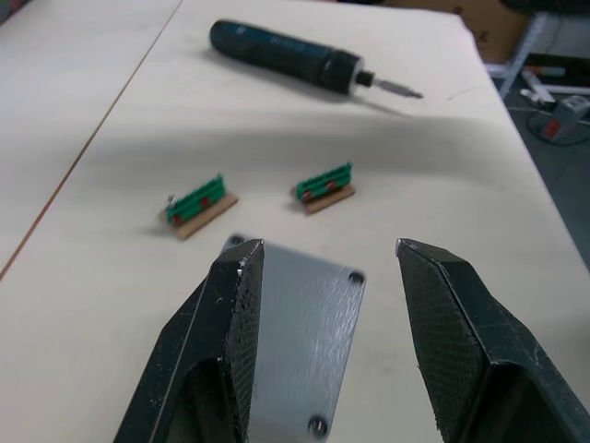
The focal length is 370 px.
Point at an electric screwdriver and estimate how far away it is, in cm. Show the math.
Location: (335, 69)
Edges: (211, 29), (421, 97)
Size in the image = √((421 - 211)² + (97 - 29)²) = 221 px
True size ≈ 23.5 cm
Depth = focal length × true size / size in the image = 370 × 23.5 / 221 = 39.3 cm
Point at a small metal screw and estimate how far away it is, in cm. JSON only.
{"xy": [318, 426], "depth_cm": 13.2}
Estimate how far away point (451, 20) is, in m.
0.539
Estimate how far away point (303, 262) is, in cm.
17.7
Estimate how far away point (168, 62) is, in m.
0.399
